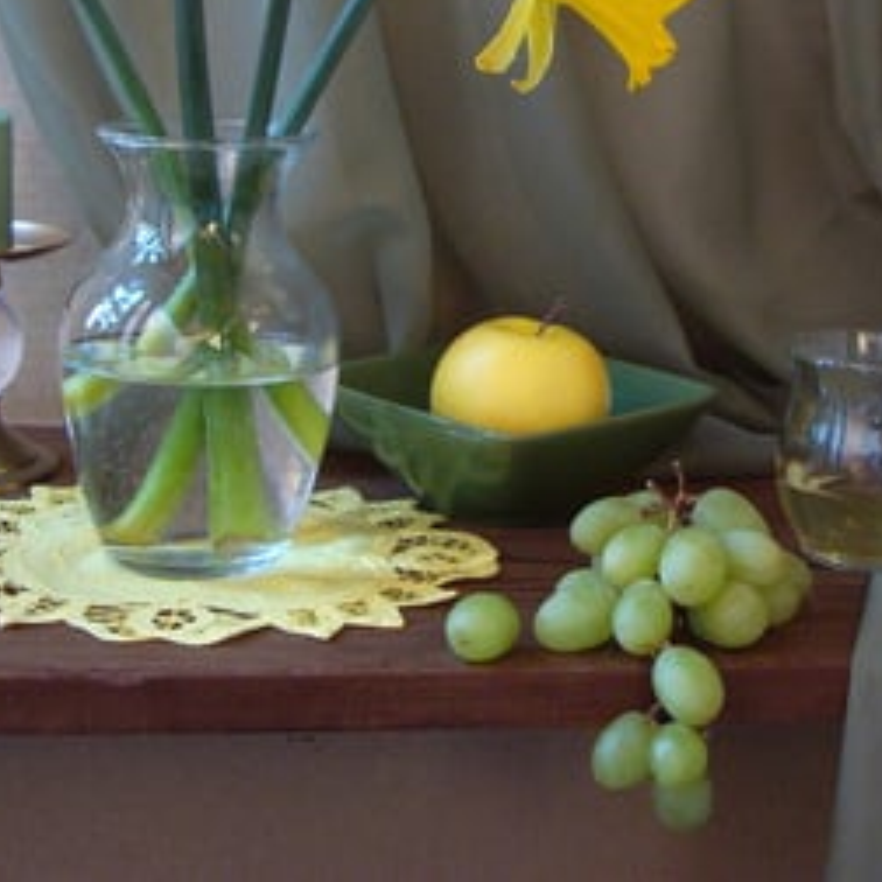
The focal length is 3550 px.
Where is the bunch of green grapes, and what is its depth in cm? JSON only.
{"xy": [659, 621], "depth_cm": 124.1}
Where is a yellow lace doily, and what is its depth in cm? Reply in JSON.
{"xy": [145, 607], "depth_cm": 128.0}
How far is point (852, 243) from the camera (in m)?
1.517
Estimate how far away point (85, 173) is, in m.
1.466
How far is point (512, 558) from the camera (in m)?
1.345
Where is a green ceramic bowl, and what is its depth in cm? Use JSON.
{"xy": [512, 456], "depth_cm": 134.5}
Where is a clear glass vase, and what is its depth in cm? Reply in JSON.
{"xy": [197, 362], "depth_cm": 128.0}
